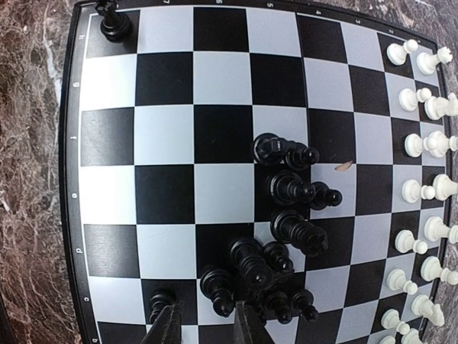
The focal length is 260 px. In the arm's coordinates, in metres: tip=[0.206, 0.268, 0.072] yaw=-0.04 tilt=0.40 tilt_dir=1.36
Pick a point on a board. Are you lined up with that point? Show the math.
Board: at (165, 108)
Spot straight below the gripper: (203, 280)
Error right in the image ≈ -0.019 m
Error up in the image ≈ 0.090 m
Image right, in the arm's axes = (cos(yaw), sin(yaw)) = (cos(-0.04), sin(-0.04)) = (0.999, -0.040)
Image up, in the arm's axes = (-sin(yaw), cos(yaw)) = (0.040, 0.999)
Move = error right * image right + error up * image up = -0.019 * (0.999, -0.040) + 0.090 * (0.040, 0.999) = (-0.015, 0.091) m
Target = tip + move = (0.206, 0.268) + (-0.015, 0.091) = (0.191, 0.359) m
Length of the move = sqrt((-0.015)^2 + 0.091^2) = 0.092 m
Lined up (within 0.02 m)? 0.092 >= 0.02, so no
